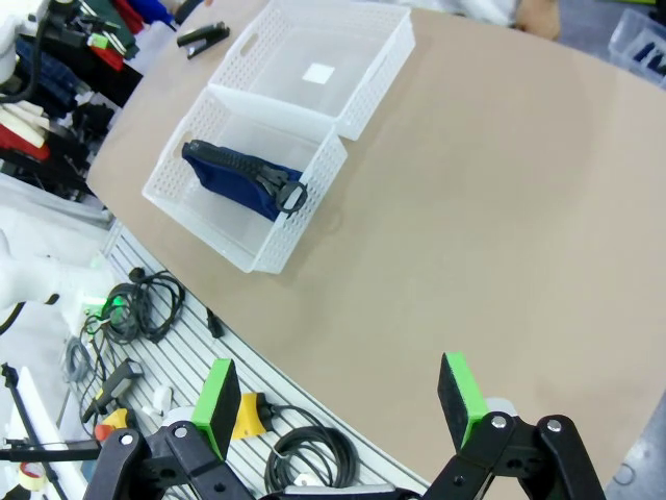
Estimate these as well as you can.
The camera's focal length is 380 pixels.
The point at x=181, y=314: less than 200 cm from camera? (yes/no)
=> Yes.
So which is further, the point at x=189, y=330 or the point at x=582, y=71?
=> The point at x=189, y=330.
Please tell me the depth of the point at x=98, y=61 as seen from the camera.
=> 139.5 cm.
